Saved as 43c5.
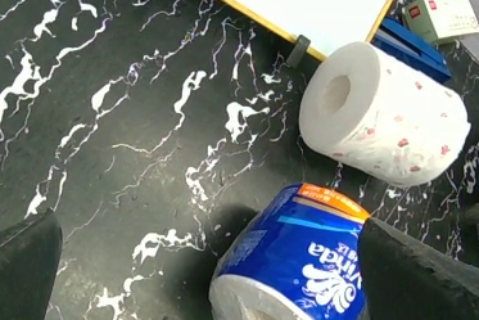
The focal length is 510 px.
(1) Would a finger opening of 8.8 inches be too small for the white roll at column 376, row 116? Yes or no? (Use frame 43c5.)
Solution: No
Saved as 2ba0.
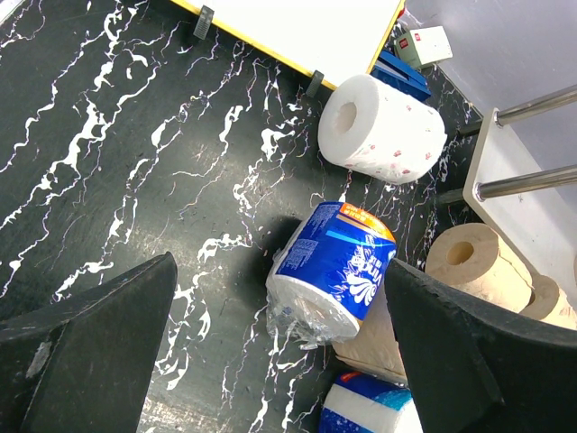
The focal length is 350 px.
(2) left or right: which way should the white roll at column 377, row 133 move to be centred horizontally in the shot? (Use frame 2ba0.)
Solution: Left
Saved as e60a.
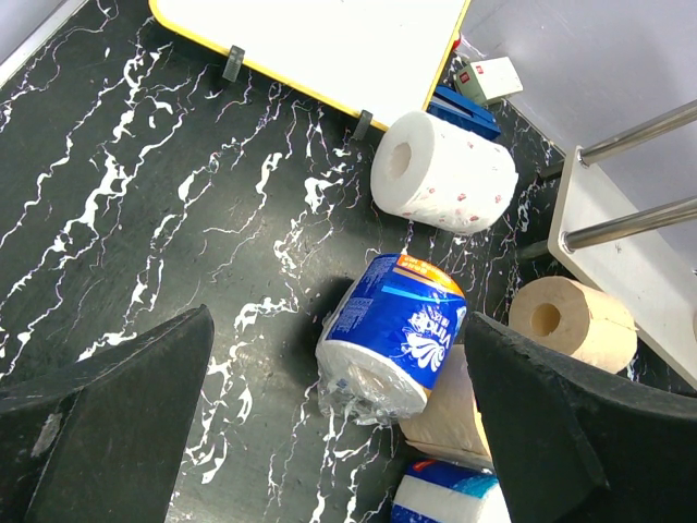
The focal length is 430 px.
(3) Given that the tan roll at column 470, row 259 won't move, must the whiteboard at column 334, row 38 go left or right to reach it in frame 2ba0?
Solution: Right
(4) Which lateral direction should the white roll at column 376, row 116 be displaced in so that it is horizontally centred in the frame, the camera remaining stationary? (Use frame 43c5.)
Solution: Left
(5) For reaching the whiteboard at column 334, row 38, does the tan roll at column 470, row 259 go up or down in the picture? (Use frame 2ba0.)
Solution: Up
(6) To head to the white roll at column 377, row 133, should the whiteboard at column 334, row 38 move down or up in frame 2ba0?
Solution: Down
